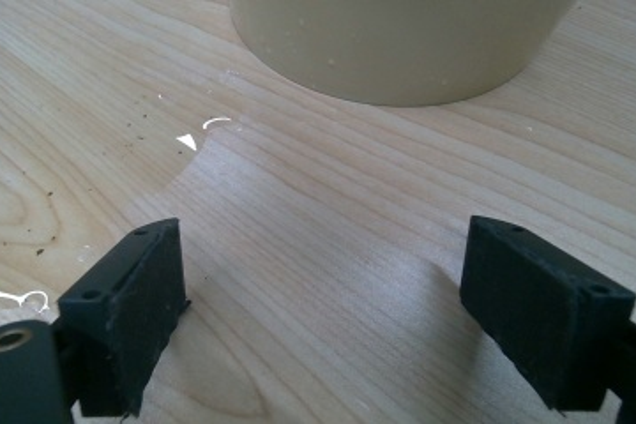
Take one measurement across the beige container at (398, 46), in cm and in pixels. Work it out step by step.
Physical size ≈ 10.4 cm
Edges: (253, 53), (536, 53)
Apparent size = 536 - 253 = 283 px
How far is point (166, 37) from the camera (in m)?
0.15
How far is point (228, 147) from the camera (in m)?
0.13
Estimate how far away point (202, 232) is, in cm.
11.3
